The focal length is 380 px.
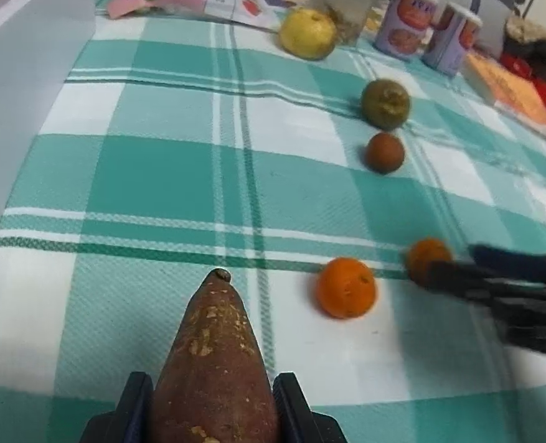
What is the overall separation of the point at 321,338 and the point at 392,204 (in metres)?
0.13

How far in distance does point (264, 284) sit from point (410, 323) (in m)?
0.09

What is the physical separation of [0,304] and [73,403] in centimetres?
6.4

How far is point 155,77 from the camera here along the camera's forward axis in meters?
0.31

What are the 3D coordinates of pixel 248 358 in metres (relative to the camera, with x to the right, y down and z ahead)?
(-0.006, 0.036, 0.097)

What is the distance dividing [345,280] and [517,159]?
0.41m

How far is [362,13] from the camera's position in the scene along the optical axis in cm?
46.7

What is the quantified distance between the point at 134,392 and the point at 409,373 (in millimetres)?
157

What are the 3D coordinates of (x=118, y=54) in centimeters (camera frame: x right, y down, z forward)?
(-13.9, -16.7, 32.4)

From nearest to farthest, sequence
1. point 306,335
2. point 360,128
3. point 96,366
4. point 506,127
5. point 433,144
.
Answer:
1. point 96,366
2. point 306,335
3. point 360,128
4. point 433,144
5. point 506,127

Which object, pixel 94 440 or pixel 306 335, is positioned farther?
pixel 306 335

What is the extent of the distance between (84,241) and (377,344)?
168mm

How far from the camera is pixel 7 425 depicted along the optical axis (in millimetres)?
116

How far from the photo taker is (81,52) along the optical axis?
0.32m

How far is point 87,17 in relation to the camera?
31.1cm

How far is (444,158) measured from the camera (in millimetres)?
356

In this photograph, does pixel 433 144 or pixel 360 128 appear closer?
pixel 360 128

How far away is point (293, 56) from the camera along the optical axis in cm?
41.0

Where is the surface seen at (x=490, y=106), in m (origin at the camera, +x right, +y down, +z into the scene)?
(0.363, -0.201, 0.542)

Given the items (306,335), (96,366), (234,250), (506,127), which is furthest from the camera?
(506,127)

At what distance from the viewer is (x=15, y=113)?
185 mm

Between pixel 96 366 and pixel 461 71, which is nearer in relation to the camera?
pixel 96 366

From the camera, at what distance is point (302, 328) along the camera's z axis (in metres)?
0.19
